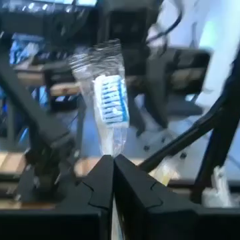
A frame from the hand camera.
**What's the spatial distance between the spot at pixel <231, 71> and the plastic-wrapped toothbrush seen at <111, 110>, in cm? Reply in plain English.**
The 3D distance between the spot at pixel <231, 71> and the plastic-wrapped toothbrush seen at <111, 110> comes to 38.5 cm.

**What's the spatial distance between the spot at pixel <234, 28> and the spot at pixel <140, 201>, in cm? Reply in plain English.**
The 3D distance between the spot at pixel <234, 28> and the spot at pixel <140, 201> comes to 470.9 cm.

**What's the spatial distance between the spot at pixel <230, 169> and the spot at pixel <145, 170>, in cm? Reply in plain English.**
The 3D distance between the spot at pixel <230, 169> and the spot at pixel <145, 170> comes to 240.2 cm.

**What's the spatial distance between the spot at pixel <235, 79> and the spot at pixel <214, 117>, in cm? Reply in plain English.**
The 3D distance between the spot at pixel <235, 79> and the spot at pixel <214, 117> comes to 7.8 cm.

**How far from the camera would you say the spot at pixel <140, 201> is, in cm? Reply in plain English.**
The camera is separated from the spot at pixel <140, 201> by 6.4 cm.

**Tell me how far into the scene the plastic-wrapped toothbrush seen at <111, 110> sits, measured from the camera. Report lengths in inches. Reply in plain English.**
The plastic-wrapped toothbrush seen at <111, 110> appears at a camera distance of 4.9 in.

